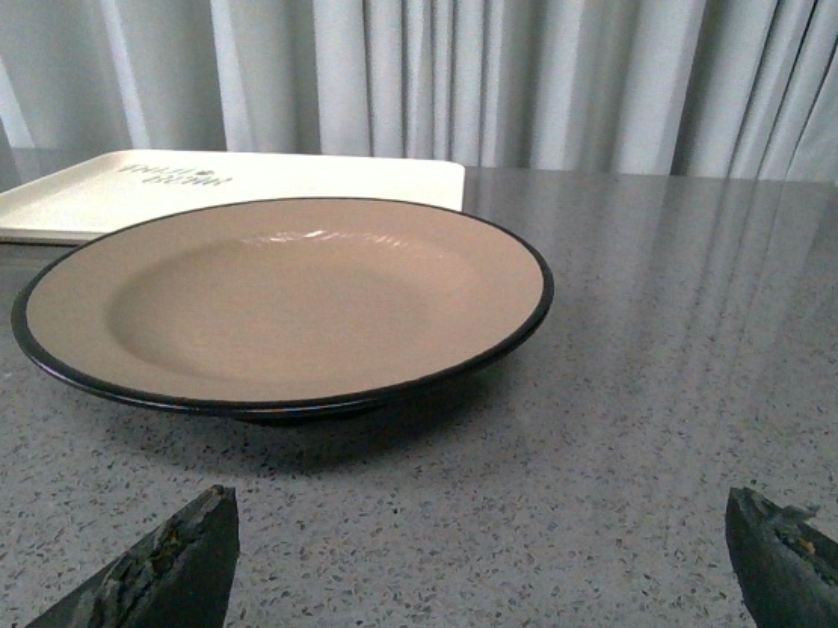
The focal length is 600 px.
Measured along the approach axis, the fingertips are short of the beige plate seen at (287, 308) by 19.9 cm.
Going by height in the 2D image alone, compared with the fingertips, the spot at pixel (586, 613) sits lower.
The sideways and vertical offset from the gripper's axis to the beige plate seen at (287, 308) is 7.5 cm left and 5.4 cm down.
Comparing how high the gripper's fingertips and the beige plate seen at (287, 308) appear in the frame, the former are lower.
